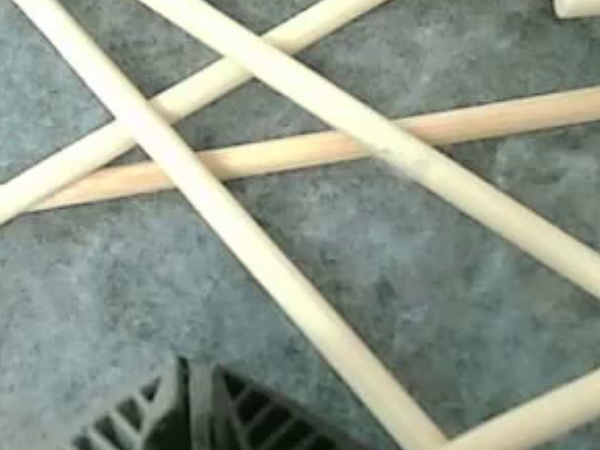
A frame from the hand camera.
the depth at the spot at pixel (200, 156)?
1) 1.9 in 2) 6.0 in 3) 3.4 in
2)
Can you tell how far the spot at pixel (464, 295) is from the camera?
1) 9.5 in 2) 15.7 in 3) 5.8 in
3)
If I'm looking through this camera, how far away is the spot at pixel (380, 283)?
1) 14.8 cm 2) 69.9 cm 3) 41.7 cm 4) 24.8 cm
1)
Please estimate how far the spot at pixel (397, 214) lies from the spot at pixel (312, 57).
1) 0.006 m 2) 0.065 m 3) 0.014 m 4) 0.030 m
4)
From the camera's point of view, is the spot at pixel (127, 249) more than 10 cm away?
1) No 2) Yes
2)
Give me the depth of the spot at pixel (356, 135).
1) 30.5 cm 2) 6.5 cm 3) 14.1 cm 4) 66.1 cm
3)
